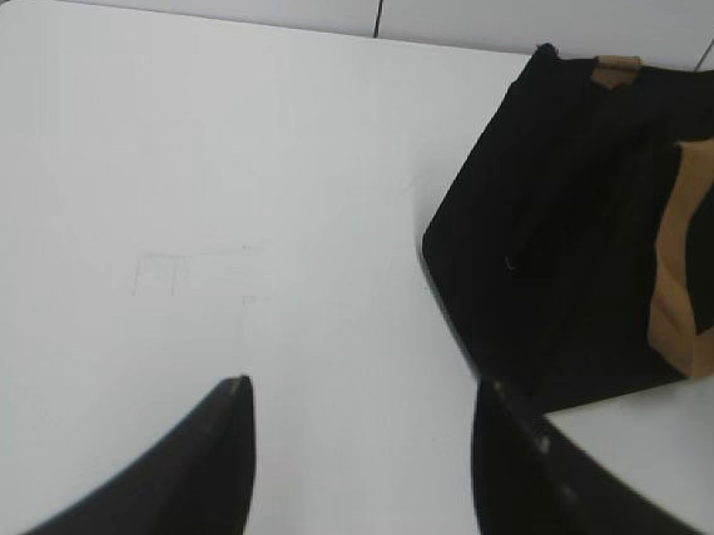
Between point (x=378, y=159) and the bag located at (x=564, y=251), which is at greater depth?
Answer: point (x=378, y=159)
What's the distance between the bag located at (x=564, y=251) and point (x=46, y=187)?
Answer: 385 mm
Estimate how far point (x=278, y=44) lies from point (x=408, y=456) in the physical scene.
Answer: 479 mm
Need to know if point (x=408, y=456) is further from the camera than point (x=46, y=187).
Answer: no
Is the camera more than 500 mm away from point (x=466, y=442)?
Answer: no
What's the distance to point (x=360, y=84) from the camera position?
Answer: 637 mm
